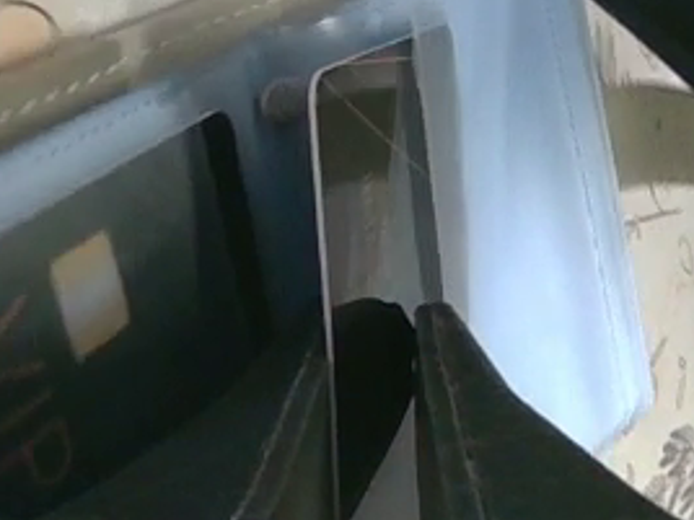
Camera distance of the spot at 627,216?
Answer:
22.8cm.
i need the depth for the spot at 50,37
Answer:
11.8cm.
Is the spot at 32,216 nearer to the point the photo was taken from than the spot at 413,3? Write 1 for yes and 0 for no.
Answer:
1
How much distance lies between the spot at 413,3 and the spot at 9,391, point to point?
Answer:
7.8cm.
